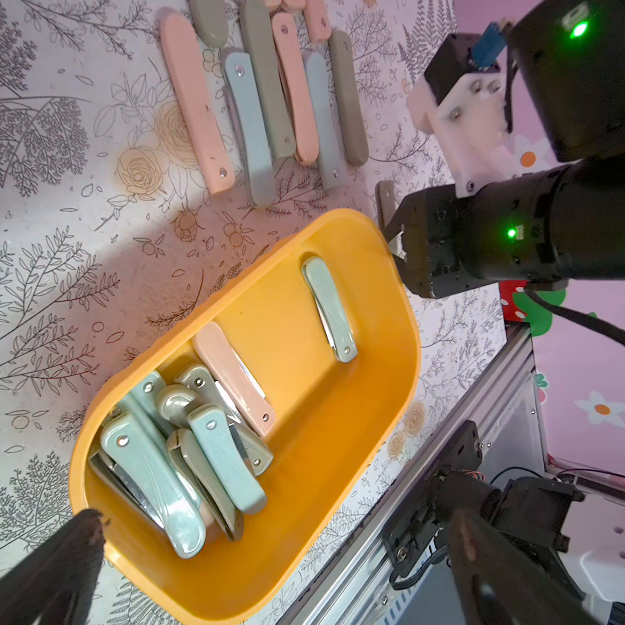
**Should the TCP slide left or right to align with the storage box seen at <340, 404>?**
right

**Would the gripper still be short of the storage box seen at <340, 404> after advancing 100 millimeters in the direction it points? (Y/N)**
Y

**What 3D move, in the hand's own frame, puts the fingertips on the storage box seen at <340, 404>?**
right by 50 millimeters, down by 112 millimeters, forward by 185 millimeters

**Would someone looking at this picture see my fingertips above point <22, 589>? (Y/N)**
Y

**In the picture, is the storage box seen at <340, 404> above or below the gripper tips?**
above

